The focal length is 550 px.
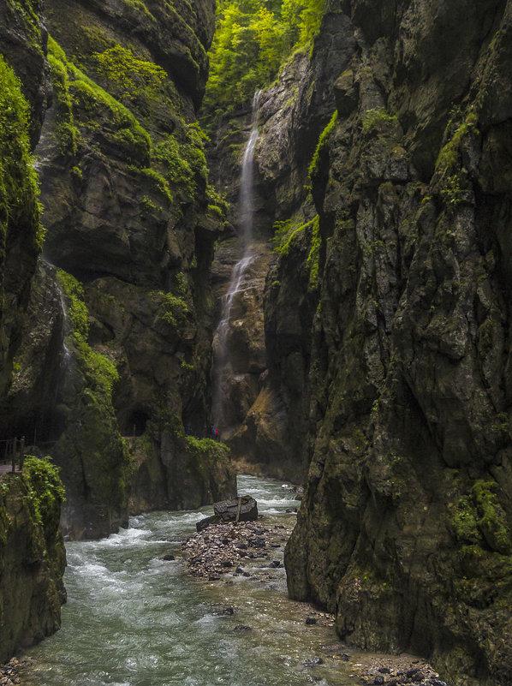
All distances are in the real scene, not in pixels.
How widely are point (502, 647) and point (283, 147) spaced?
44.2 metres

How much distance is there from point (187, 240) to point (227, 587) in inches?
862

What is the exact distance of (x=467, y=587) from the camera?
8875mm

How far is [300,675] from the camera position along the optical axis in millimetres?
9812

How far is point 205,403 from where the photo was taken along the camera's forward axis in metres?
35.8

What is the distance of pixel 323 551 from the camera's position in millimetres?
13141

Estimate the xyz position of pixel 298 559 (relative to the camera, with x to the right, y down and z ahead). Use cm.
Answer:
(107, 547, 1388)

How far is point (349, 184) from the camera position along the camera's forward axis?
1548 centimetres

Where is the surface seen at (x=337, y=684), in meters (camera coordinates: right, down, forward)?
(1.37, 5.73, 9.23)

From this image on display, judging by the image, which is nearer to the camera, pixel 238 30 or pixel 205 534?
pixel 205 534

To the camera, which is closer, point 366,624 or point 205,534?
point 366,624

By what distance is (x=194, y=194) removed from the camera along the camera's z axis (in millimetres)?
32719

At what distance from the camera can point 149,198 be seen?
28.8 metres

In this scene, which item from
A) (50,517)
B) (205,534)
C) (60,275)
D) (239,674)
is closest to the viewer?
(239,674)

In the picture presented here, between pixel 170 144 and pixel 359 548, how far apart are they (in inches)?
1059

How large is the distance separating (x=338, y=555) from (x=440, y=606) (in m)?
3.62

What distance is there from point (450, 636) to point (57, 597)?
27.2ft

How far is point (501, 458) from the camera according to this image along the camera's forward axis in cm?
923

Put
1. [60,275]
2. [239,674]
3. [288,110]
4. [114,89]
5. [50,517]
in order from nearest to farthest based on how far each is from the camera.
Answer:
[239,674], [50,517], [60,275], [114,89], [288,110]

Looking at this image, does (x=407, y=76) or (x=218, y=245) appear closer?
(x=407, y=76)

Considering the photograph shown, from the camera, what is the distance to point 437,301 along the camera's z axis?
1027 cm

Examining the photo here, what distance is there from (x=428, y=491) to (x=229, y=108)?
52.9m

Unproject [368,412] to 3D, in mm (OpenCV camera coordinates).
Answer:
(2641, 1627, 12898)
